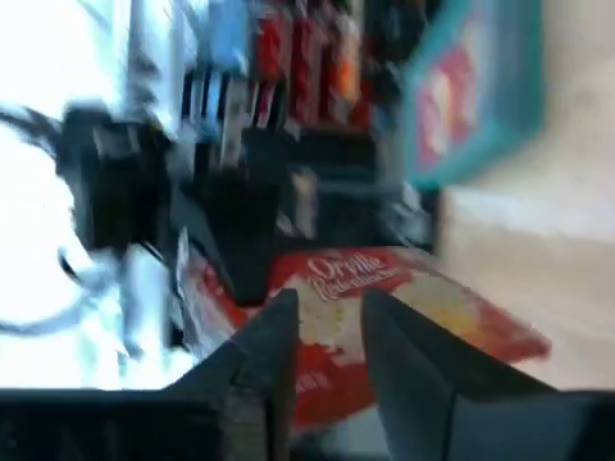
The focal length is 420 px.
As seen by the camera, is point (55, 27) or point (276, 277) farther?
point (55, 27)

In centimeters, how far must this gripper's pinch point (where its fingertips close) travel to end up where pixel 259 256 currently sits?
8.7

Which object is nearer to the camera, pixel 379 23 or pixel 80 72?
pixel 379 23

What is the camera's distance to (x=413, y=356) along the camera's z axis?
72 millimetres

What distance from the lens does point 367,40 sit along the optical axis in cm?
302.7

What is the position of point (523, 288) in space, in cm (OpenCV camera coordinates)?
(21.1, 5.7, 41.5)

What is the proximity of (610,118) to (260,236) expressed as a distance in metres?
0.29

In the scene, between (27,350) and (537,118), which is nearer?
(537,118)

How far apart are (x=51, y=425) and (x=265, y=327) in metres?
0.05

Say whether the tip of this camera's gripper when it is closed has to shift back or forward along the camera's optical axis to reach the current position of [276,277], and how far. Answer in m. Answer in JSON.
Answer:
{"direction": "forward", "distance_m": 0.070}

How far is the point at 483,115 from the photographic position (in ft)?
1.33

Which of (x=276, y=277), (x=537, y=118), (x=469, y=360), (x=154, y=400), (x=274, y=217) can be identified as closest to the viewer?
(x=154, y=400)

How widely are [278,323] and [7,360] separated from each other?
370.5cm

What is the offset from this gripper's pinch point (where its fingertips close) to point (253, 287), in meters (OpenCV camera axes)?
(-0.029, 0.005, 0.068)

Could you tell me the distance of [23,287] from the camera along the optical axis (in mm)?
2953

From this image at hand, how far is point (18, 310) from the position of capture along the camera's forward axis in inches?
115.68

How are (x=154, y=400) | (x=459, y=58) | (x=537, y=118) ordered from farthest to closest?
(x=459, y=58) → (x=537, y=118) → (x=154, y=400)

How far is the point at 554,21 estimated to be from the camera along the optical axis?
39.2 cm

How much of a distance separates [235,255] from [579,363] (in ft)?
0.98

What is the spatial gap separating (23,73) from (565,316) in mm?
3538

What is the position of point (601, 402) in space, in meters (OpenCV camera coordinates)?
(0.025, 0.014, 0.036)

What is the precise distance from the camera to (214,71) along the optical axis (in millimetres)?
216

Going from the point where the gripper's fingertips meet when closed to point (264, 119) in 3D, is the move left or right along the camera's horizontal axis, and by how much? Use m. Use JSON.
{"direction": "left", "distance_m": 0.029}

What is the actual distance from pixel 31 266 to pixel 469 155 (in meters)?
3.38

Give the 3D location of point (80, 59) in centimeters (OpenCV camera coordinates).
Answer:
(-188.3, -141.7, 331.9)

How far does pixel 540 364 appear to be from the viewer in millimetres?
380

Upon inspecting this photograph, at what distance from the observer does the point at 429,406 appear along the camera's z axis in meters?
0.07
